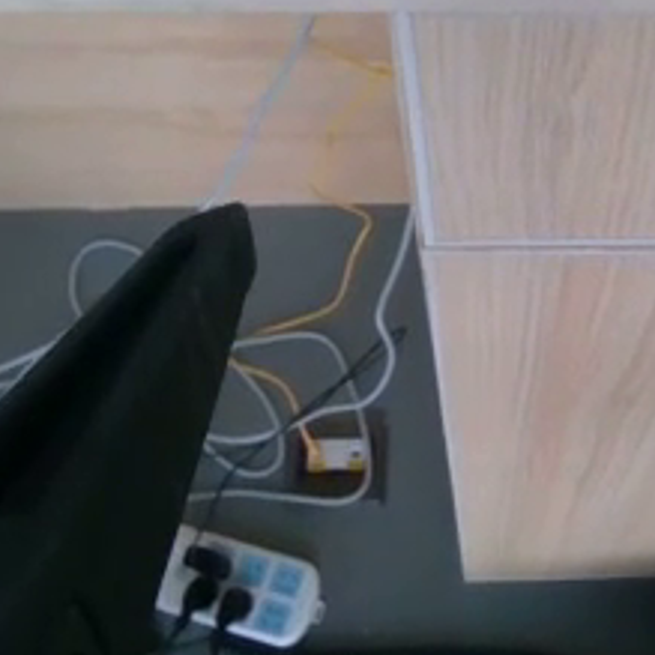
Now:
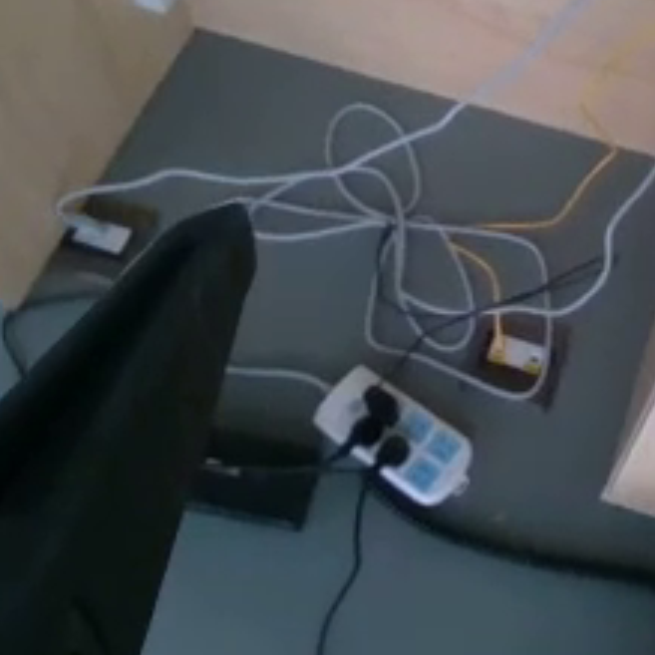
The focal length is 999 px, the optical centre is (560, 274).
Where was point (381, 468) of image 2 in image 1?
[227, 625]
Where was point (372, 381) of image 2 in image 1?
[191, 538]
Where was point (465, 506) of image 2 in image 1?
[327, 632]
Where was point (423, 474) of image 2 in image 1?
[273, 616]
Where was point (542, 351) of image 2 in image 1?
[361, 443]
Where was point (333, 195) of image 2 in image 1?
hidden
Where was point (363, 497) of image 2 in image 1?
out of view
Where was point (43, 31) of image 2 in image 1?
out of view
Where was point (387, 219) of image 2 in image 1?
hidden
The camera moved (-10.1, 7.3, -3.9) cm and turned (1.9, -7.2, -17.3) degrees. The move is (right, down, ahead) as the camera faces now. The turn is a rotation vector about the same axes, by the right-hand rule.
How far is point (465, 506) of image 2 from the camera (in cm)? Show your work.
Match in image 1: (327, 632)
Lens distortion: small
With the camera's turn undone = (327, 632) rotated by (-1.9, 7.2, 17.3) degrees = (354, 593)
Shift in x = 354 − 465 = -111 px
Pixels from centre = 354 − 560 = -206 px
Depth = (focal length × move right − pixels from centre × move ahead) / shift = (999 × (-10.1) − (-206) × (-3.9)) / (-111) = (-10089.9 − 803.4) / (-111) = -10893.3 / (-111) = 98.1 cm
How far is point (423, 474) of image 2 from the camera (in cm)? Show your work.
Match in image 1: (273, 616)
Lens distortion: small
With the camera's turn undone = (273, 616) rotated by (-1.9, 7.2, 17.3) degrees = (310, 560)
Shift in x = 310 − 423 = -113 px
Pixels from centre = 310 − 560 = -250 px
Depth = (focal length × move right − pixels from centre × move ahead) / shift = (999 × (-10.1) − (-250) × (-3.9)) / (-113) = (-10089.9 − 975) / (-113) = -11064.9 / (-113) = 97.9 cm
